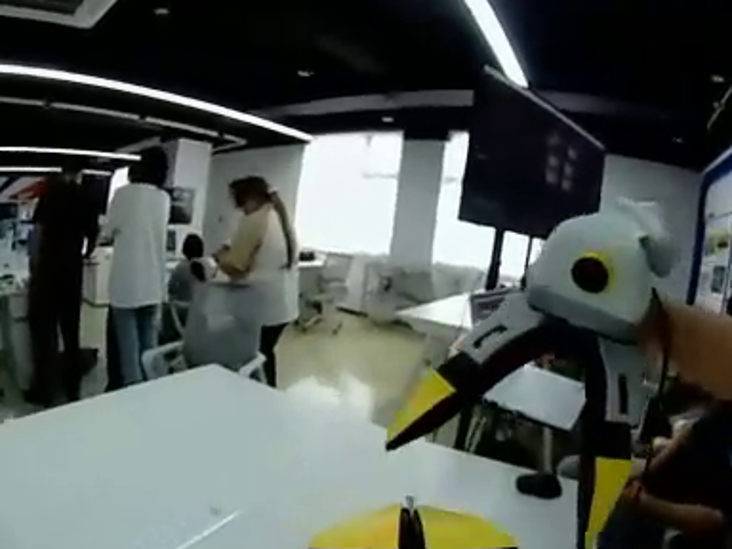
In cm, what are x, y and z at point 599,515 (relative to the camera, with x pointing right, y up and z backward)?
(10.5, -10.9, -13.7)

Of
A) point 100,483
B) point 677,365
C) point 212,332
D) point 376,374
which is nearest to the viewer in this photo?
point 677,365

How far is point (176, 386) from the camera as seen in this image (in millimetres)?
1061

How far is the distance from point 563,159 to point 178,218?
3478 millimetres

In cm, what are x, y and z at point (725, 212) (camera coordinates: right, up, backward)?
(324.6, 69.7, -258.7)

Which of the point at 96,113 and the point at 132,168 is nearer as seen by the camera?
the point at 132,168

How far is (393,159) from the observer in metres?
5.348

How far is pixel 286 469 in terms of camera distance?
0.728 metres

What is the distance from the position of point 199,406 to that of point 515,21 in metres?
2.965

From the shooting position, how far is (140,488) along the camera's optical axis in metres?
0.579

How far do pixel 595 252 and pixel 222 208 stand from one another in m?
6.886

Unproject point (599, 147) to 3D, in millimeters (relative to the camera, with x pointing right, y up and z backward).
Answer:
(705, 415, -1059)

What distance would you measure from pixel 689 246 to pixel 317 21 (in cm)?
446.5

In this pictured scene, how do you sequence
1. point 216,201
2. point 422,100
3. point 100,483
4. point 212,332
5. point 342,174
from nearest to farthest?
point 100,483 → point 212,332 → point 422,100 → point 342,174 → point 216,201

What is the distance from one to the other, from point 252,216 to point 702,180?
4.634m

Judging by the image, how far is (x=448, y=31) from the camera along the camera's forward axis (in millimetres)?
2825

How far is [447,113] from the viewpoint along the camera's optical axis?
464.0 centimetres

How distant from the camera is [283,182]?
19.622 feet

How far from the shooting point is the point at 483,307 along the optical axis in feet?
3.213

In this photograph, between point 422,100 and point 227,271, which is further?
point 422,100

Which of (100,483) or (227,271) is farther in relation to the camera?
(227,271)

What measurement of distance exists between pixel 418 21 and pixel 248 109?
9.366 ft

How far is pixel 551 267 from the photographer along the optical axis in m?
0.213
